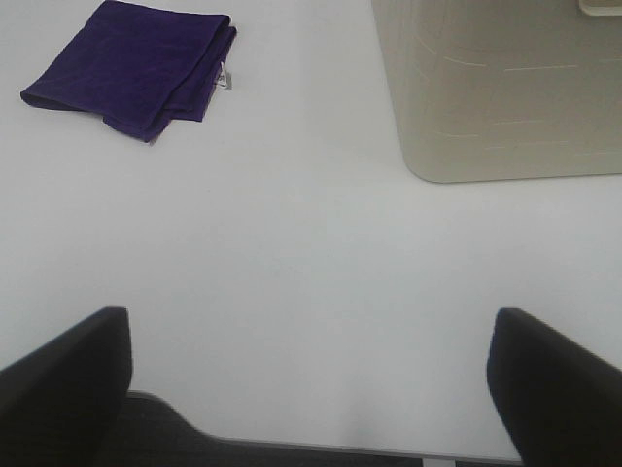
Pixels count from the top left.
what's the side-to-side gap from the fingers to the towel near (x=141, y=65)
1. 0.158 m to the left
2. 0.158 m to the right
Answer: 1. 0.158 m to the left
How far ahead along the tool axis is the towel near (x=141, y=65) from the TCP?
1. 0.402 m
2. 0.570 m
Answer: 1. 0.402 m
For alignment with the towel near (x=141, y=65), how much vertical motion in the tool frame does the gripper need?
1. 0.039 m up
2. 0.039 m down
Answer: 1. 0.039 m up
